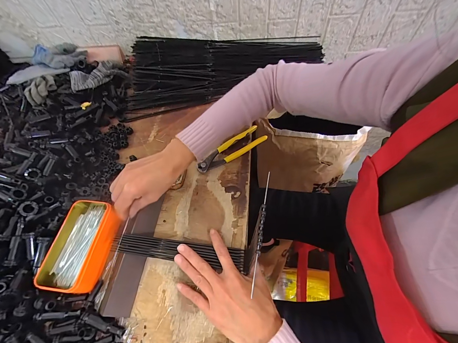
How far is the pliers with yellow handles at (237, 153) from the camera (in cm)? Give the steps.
Opposite edges: (202, 172), (265, 135)
Physical span ≈ 16.0 cm
Span in pixels = √((265 - 202)² + (172 - 135)²) = 73 px
Focal length ≈ 210 px
Depth = focal length · physical span / span in pixels = 210 · 16.0 / 73 = 46.0 cm
